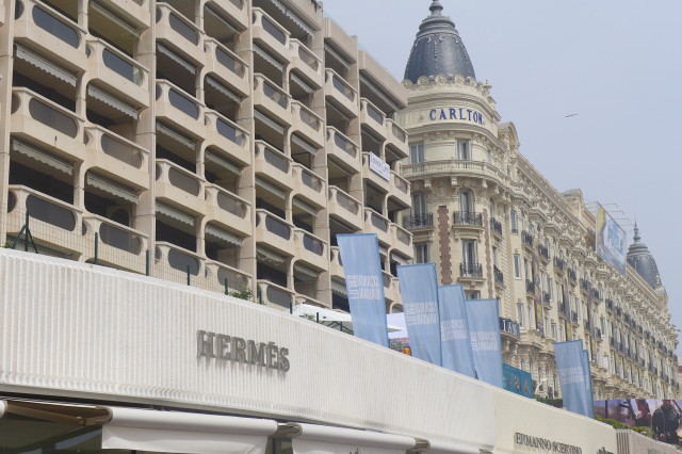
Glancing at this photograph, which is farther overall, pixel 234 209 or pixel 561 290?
pixel 561 290

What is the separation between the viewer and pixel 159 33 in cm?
3741

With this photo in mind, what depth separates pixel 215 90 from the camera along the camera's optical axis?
41594mm

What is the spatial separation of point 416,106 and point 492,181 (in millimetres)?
6110

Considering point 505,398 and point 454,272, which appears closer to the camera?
point 505,398

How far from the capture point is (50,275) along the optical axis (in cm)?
1369

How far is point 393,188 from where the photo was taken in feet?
186

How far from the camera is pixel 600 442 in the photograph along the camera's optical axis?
41.8 metres

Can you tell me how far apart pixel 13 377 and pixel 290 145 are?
34.3 meters

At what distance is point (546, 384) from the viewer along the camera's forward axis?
72125 mm

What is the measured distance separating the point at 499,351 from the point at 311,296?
15.3m

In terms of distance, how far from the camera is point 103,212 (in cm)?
3541

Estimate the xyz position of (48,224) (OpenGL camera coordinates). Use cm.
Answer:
(-744, 7, -2991)

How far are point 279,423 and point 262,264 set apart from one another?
28.1 metres

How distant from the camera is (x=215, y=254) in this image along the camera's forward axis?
136ft

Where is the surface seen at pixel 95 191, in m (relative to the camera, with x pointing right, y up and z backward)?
(-7.16, 1.04, -34.31)

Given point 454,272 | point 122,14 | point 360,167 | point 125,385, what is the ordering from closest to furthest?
point 125,385
point 122,14
point 360,167
point 454,272

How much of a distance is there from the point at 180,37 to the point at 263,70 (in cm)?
865

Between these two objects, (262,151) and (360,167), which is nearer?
(262,151)

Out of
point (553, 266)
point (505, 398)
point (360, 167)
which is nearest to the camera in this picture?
point (505, 398)

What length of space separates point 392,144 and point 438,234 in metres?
9.33

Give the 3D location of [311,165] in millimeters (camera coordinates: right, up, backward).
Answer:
(-1226, 2564, -49219)

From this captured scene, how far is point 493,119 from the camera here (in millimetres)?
69375
